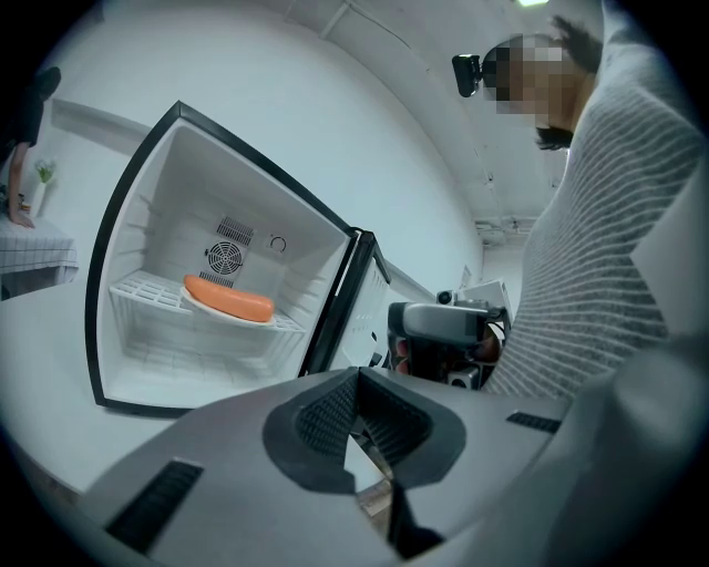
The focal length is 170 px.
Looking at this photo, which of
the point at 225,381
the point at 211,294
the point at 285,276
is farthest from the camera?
the point at 285,276

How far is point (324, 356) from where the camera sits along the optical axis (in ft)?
1.15

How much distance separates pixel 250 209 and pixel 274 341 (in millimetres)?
352

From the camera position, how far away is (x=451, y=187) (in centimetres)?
185.6

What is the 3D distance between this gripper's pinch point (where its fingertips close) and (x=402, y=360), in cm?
6.2

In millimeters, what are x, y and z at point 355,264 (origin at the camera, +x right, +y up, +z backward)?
(-1, 48, -367)

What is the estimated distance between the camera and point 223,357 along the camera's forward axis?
1.156 feet

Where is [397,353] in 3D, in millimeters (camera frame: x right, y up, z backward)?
(42, -68, -158)

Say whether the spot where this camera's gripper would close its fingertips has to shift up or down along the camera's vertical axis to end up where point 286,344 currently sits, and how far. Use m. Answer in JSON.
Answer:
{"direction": "down", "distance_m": 0.095}

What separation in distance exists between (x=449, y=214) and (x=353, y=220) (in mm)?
1519

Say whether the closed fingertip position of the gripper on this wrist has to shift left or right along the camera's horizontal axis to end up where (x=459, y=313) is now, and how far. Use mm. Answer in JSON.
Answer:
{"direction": "right", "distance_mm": 73}

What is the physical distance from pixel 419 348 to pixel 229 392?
374 millimetres

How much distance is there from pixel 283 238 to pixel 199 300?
29.6 cm

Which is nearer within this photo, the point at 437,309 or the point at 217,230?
the point at 437,309

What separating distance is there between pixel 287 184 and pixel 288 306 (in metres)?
0.30

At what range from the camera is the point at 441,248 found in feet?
5.92

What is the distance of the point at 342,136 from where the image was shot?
88.6cm

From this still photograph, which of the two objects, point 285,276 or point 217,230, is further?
point 285,276

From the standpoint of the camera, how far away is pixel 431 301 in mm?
1967

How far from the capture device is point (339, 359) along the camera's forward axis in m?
0.37

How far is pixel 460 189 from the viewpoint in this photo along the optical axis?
200.1cm

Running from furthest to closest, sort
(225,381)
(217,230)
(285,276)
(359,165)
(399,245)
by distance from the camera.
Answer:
(399,245)
(359,165)
(285,276)
(217,230)
(225,381)

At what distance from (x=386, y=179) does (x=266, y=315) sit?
4.284ft

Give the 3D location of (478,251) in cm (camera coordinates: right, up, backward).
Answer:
(235.5, 65.3, -276.4)

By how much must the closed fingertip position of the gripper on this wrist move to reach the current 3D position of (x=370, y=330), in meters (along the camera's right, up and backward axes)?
(0.050, -0.118, -0.515)

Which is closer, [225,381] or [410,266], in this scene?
[225,381]

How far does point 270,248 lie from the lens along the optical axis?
438 millimetres
